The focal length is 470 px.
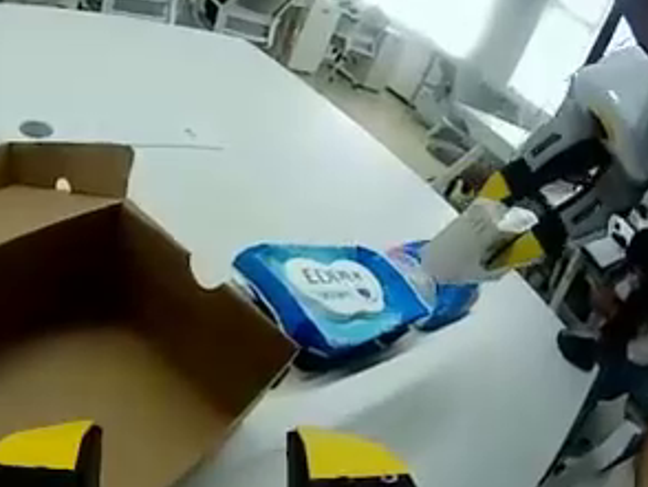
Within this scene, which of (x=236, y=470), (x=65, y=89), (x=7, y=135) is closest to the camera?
(x=236, y=470)

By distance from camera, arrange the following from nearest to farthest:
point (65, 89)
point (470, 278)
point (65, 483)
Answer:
point (65, 483)
point (470, 278)
point (65, 89)

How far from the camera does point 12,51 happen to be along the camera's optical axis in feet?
1.855

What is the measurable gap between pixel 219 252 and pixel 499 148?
1921mm

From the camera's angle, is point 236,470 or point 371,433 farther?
point 371,433

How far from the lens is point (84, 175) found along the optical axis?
30.5 cm

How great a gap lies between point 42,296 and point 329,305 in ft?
0.747

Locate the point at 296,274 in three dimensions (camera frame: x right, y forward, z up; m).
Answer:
(-0.024, 0.404, -0.027)

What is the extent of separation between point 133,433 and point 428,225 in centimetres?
58.4

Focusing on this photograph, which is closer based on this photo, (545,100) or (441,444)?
(441,444)

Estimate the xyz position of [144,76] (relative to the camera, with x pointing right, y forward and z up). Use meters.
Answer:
(-0.290, 0.697, 0.282)

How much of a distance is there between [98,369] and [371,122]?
136.30 inches

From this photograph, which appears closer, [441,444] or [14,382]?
[14,382]

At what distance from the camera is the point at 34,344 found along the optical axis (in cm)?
26.0

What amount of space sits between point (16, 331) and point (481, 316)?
54.6 centimetres

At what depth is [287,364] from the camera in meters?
0.256

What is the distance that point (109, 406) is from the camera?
0.854 feet

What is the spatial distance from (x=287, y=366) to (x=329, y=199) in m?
0.408

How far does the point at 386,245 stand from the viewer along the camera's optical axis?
2.022 feet

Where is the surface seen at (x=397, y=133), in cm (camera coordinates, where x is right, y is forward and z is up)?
(61.7, 363.8, 85.8)

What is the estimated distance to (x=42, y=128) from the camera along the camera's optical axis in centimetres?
45.1

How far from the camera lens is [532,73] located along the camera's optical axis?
3.862m

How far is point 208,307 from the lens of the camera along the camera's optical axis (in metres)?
0.280
